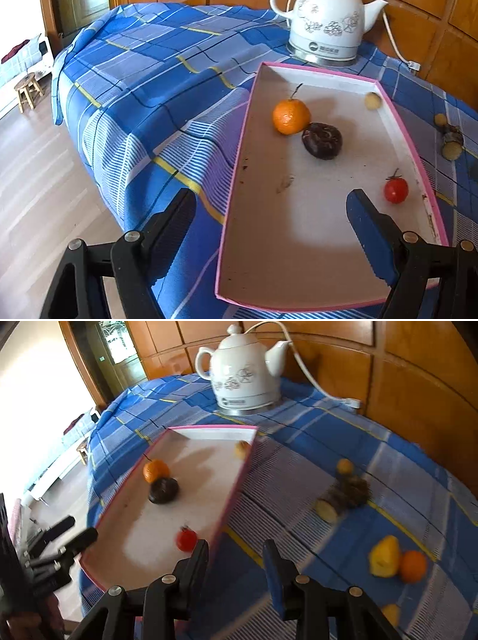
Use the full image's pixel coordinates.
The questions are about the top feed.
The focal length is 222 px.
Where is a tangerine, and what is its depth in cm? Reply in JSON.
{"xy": [290, 116], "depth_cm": 22.8}
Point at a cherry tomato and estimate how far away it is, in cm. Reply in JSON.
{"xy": [395, 190], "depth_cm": 17.9}
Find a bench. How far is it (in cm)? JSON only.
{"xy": [157, 80], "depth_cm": 29.8}
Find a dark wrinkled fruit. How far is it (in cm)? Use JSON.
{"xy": [321, 140], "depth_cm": 21.0}
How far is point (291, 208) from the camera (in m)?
0.181
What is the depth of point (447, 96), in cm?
40.4
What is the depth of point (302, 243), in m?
0.158
